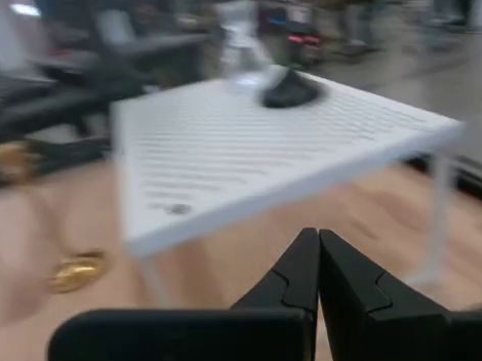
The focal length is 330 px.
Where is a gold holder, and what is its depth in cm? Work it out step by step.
Position in the image: (82, 267)
Endpoints: (15, 142), (84, 286)
Size in pixels = √((84 - 15)² + (286 - 142)²) = 160 px
Physical size ≈ 16.9 cm
Depth = focal length · physical size / size in pixels = 330 · 16.9 / 160 = 34.9 cm
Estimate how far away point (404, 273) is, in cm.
32.8
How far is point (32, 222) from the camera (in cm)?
51.2
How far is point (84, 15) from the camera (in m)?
0.631
